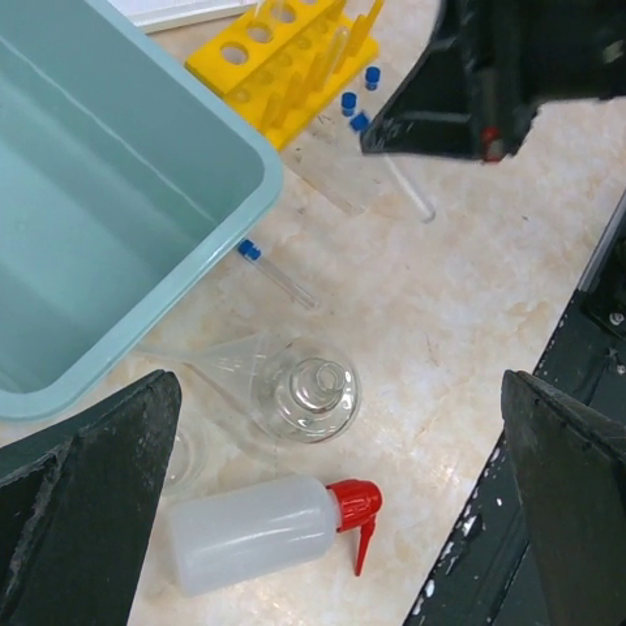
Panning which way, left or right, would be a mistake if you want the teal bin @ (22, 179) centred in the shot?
right
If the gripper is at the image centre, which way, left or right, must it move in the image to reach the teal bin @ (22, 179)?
left
